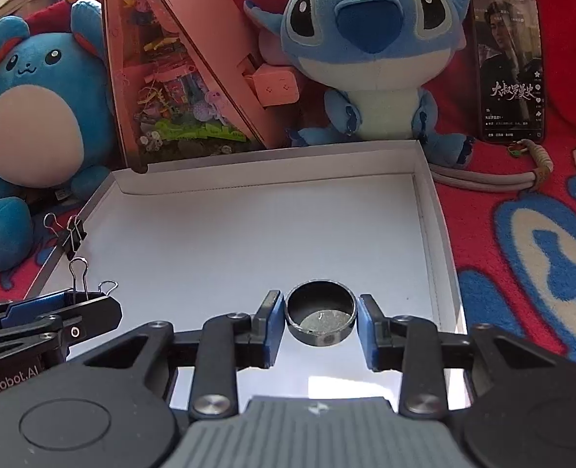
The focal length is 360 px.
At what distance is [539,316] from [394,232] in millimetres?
117

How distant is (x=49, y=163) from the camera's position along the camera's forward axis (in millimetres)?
330

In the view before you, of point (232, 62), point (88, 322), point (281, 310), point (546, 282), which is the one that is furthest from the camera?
point (232, 62)

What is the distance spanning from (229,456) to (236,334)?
53mm

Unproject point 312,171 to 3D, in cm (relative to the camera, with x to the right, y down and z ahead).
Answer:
(2.1, -5.3, 30.3)

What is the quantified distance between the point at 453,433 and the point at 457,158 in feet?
0.869

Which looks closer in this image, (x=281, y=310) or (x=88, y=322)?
(x=281, y=310)

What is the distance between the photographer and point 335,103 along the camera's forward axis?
0.291 metres

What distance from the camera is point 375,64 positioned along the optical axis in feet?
0.781

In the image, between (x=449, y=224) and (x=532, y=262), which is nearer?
(x=532, y=262)

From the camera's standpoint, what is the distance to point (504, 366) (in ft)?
0.208

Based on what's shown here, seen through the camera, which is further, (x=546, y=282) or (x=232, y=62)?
(x=232, y=62)

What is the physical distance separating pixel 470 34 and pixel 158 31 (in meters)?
0.291

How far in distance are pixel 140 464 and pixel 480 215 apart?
0.265 m

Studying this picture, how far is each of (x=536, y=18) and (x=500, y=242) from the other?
0.239 metres

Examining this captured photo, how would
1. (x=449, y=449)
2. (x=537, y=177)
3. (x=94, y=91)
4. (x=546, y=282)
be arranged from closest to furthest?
(x=449, y=449), (x=546, y=282), (x=537, y=177), (x=94, y=91)

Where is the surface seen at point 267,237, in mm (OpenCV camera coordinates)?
(-15, 2, 274)

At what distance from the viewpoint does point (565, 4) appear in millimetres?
227

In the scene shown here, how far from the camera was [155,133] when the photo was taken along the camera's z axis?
0.341 metres

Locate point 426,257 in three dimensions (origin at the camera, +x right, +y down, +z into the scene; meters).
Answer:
(0.091, 0.016, 0.229)

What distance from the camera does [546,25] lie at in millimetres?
248

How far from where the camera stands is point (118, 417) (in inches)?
2.06

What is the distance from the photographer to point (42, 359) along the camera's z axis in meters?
0.112
